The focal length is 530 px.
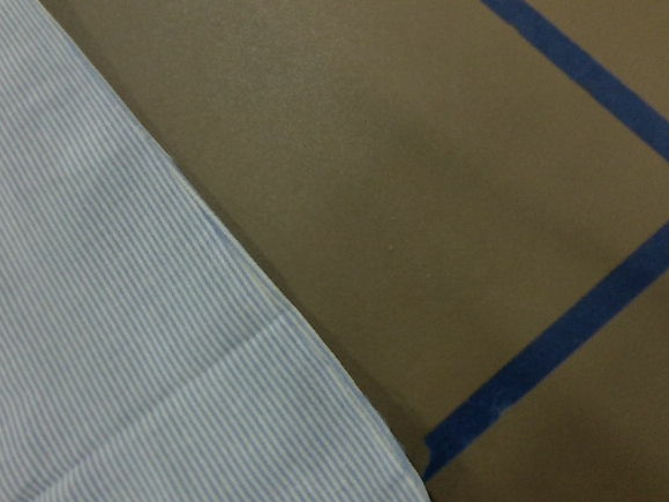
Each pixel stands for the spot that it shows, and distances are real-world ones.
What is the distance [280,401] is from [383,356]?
0.04 m

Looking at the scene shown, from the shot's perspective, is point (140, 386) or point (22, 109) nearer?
point (140, 386)

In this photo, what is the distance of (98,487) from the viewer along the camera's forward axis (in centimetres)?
17.6

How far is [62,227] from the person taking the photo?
20.1 centimetres

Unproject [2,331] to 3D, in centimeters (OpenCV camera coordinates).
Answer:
(-12.2, 3.0, 19.7)

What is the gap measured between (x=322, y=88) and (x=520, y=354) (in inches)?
4.46

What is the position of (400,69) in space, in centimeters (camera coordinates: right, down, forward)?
(2.4, -6.4, 18.9)

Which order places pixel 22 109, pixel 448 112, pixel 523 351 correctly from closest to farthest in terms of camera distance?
1. pixel 523 351
2. pixel 448 112
3. pixel 22 109

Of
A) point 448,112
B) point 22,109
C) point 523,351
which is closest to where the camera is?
point 523,351

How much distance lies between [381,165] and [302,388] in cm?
7.9

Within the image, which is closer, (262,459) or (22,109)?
(262,459)

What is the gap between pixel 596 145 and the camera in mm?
171

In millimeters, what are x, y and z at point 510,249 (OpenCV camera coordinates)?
(56, 0, 169)

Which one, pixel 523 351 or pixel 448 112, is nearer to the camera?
pixel 523 351

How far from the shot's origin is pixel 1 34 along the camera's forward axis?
0.23 metres

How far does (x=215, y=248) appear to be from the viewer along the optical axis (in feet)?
0.61

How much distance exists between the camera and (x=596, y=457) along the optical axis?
152 millimetres

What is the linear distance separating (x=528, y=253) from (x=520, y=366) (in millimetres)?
35

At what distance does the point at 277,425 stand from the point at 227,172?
8.9cm

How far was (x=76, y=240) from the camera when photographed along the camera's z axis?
199 mm

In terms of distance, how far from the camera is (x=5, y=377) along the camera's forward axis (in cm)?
19.2

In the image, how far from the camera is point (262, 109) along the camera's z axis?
19.6cm

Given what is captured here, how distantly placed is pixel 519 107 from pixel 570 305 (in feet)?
0.22
